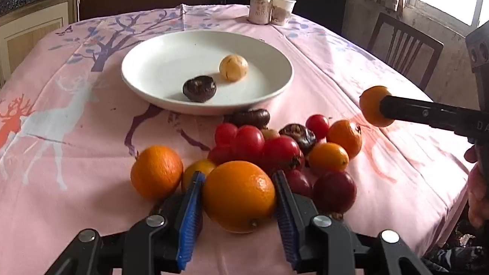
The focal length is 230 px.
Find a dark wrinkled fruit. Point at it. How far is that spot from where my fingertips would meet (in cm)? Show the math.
Where the fingertips would meet: at (237, 181), depth: about 13.1 cm
Dark wrinkled fruit: at (200, 89), depth: about 28.4 cm
Ahead = object depth - fingertip depth = 28.4 - 13.1 = 15.3 cm
Right of the fingertips: about -4.6 cm
Down from the fingertips: about -7.4 cm
Total distance = sqrt(ahead^2 + right^2 + down^2) = sqrt(15.3^2 + (-4.6)^2 + (-7.4)^2) = 17.6 cm
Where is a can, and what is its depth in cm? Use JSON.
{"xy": [260, 8], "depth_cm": 61.5}
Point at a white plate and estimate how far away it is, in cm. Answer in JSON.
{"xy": [151, 69], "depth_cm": 34.3}
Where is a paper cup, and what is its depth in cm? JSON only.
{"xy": [283, 10], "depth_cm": 62.3}
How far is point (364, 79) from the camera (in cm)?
42.5
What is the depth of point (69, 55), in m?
0.392
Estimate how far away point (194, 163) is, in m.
0.180
